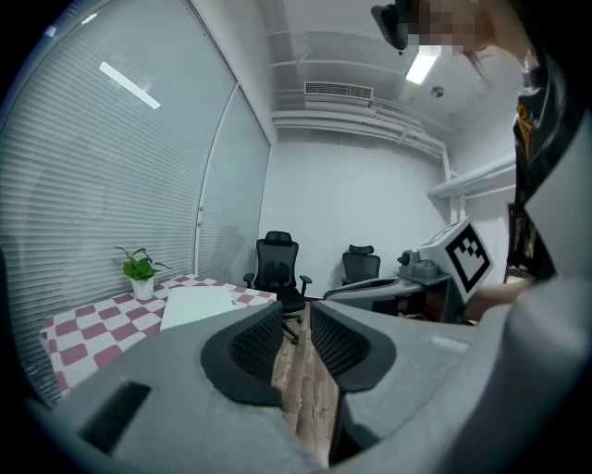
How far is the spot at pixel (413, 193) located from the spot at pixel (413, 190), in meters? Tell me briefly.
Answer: About 0.08 metres apart.
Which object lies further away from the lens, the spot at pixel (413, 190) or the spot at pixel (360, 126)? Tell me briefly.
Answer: It would be the spot at pixel (413, 190).
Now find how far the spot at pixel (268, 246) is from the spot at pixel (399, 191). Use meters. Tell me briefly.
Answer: ~2.30 metres
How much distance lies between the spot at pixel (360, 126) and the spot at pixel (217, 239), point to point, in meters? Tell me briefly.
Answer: Around 2.47 metres.
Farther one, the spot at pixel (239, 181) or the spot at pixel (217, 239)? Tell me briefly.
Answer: That would be the spot at pixel (239, 181).
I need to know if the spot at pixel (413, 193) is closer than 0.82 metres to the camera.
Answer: no
